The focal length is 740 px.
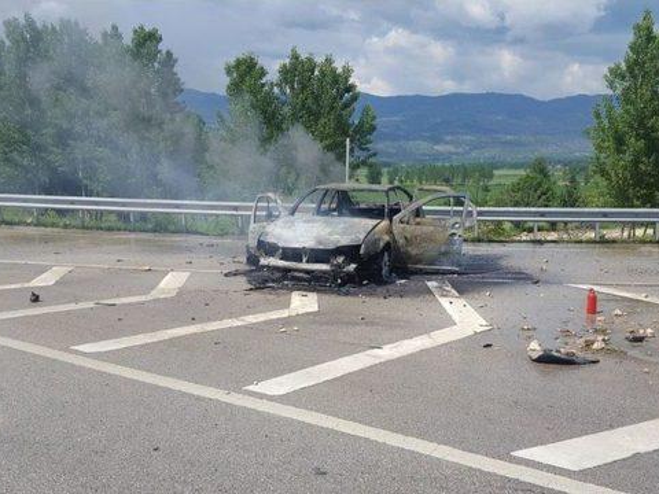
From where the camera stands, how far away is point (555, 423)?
16.4 feet

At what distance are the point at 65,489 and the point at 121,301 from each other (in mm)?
5700

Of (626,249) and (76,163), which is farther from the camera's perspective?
(76,163)

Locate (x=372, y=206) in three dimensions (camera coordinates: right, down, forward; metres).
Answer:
(0.71, -0.67, 12.18)

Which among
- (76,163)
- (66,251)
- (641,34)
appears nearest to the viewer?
(66,251)

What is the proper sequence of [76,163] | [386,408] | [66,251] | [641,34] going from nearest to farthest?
[386,408]
[66,251]
[641,34]
[76,163]

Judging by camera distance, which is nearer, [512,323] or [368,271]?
[512,323]

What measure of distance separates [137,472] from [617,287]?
874 centimetres

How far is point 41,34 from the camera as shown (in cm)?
4550

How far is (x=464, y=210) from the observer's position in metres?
12.5

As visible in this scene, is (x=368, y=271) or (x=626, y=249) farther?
(x=626, y=249)

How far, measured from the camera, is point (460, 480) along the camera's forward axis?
159 inches

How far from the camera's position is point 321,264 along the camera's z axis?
34.4ft

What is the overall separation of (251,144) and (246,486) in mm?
44553

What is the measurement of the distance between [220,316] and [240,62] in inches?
1814

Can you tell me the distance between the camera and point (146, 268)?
12509 mm

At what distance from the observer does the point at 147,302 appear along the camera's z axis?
945cm

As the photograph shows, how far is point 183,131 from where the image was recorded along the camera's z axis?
44.2 m

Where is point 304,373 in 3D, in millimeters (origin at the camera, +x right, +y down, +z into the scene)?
(-210, 1058, 6190)

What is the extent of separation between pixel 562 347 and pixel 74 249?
35.9ft

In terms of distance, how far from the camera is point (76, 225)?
65.0 feet

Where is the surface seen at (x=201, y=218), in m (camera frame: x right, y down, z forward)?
(-3.93, -0.86, 22.92)

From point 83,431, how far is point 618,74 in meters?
39.5
